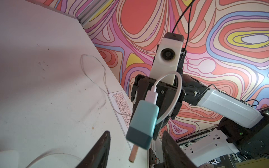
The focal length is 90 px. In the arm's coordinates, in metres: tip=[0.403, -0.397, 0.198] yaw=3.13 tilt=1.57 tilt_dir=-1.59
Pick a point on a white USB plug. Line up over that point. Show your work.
White USB plug: at (152, 95)
Going straight down, the gripper lands at: (127, 139)
Offset right in the picture: about 0.004 m
Offset up in the picture: about 0.050 m
Picture right, in the arm's axes = (cos(yaw), sin(yaw)) = (cos(3.13), sin(3.13)) = (-1.000, 0.012)
Picture up, in the arm's axes = (-sin(yaw), cos(yaw)) = (-0.012, -1.000)
Move = offset right * picture right + offset up * picture up = 0.004 * (-1.000, 0.012) + 0.050 * (-0.012, -1.000) = (-0.005, -0.050) m
Goal = tip + move = (0.403, -0.397) + (-0.005, -0.050) = (0.398, -0.447) m
Distance to move = sqrt((-0.005)^2 + (-0.050)^2) = 0.050 m
Lined up already (within 0.02 m)? 0.050 >= 0.02, so no
